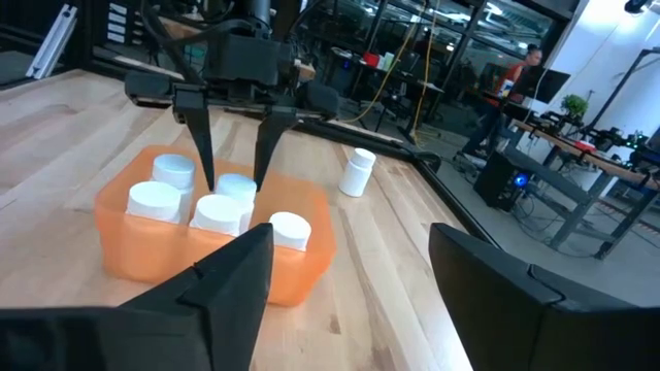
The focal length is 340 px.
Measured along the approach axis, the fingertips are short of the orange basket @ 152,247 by 4.6 in.
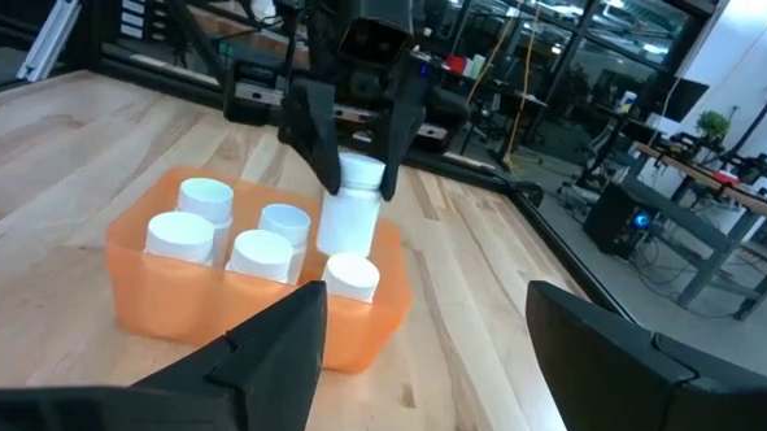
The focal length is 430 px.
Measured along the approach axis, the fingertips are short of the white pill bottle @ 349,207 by 6.5 in.
